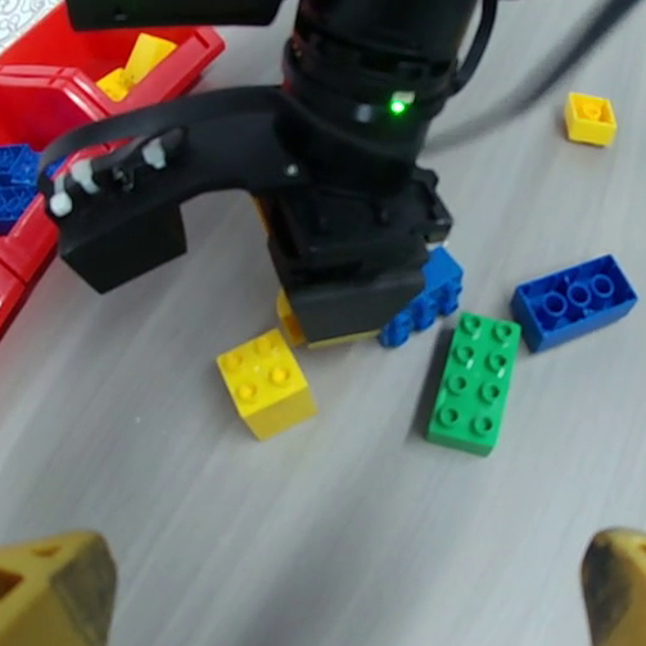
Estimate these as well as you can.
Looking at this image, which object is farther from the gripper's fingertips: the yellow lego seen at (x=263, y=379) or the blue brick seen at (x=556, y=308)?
The blue brick.

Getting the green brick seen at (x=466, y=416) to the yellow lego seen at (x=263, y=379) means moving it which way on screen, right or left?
Left.

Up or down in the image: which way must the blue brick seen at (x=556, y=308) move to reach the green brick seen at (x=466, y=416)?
Down.

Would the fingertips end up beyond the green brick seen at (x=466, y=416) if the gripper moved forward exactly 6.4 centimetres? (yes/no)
No.

